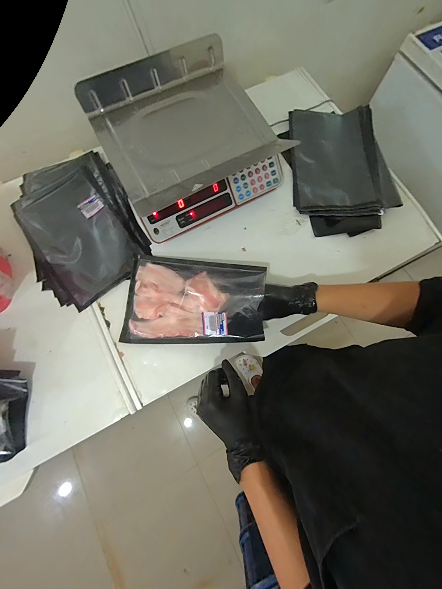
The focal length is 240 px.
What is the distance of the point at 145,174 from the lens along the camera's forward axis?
1.630ft

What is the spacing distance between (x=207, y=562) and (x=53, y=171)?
1.83 metres

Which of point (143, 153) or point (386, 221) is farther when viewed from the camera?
point (386, 221)

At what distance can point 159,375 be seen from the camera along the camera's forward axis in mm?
511

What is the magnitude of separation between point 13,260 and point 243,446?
0.63m

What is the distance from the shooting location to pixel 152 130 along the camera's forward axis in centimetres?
52.7

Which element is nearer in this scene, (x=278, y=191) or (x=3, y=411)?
(x=3, y=411)

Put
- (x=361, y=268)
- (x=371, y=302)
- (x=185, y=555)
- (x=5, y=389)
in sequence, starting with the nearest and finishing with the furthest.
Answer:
(x=371, y=302) → (x=5, y=389) → (x=361, y=268) → (x=185, y=555)

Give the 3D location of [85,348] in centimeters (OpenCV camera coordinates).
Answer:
(-28.7, 11.5, 50.7)

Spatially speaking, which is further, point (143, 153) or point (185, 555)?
point (185, 555)

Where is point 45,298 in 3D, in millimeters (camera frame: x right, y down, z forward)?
(-390, 10, 532)

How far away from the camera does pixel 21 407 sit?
0.47 m

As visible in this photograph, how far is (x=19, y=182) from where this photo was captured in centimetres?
59.8

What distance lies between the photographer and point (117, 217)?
580mm

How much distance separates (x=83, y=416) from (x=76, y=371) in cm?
9.1

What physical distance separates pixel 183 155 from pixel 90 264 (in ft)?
1.05

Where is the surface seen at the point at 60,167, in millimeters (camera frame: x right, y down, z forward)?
(-411, -324, 611)

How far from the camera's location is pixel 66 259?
55.4cm

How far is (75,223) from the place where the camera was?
573mm

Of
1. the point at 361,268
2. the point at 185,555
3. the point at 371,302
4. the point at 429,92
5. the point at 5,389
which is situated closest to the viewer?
the point at 371,302

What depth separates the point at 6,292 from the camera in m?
0.51

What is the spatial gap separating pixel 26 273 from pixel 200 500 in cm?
145.8

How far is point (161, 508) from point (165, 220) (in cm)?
159.3
